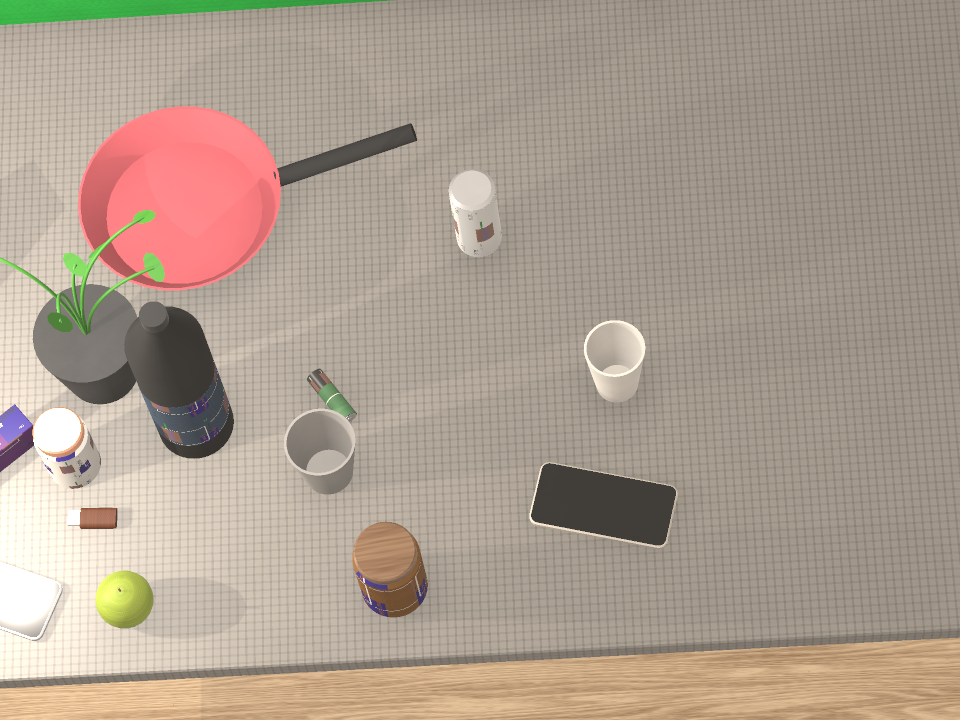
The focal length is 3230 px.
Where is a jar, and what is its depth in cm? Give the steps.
Location: (66, 448)
Endpoints: (42, 459), (90, 435)
Size in pixels = sqrt((90 - 42)^2 + (459 - 435)^2) = 54 px
Actual size: about 6.0 cm
Depth = focal length * actual size / size in pixels = 3230 * 6.0 / 54 = 358.9 cm
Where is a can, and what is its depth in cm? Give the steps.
Location: (475, 213)
Endpoints: (453, 216), (497, 209)
Size in pixels = sqrt((497 - 453)^2 + (216 - 209)^2) = 45 px
Actual size: about 5.0 cm
Depth = focal length * actual size / size in pixels = 3230 * 5.0 / 45 = 358.9 cm
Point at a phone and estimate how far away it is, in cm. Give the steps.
Location: (603, 505)
Endpoints: (535, 492), (672, 518)
Size in pixels = sqrt((672 - 535)^2 + (518 - 492)^2) = 139 px
Actual size: about 15.7 cm
Depth = focal length * actual size / size in pixels = 3230 * 15.7 / 139 = 364.8 cm
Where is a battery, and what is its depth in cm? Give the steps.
Location: (330, 394)
Endpoints: (312, 372), (351, 420)
Size in pixels = sqrt((351 - 312)^2 + (420 - 372)^2) = 62 px
Actual size: about 7.5 cm
Depth = focal length * actual size / size in pixels = 3230 * 7.5 / 62 = 390.7 cm
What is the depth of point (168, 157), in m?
3.856
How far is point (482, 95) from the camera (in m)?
3.865
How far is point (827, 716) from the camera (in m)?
4.441
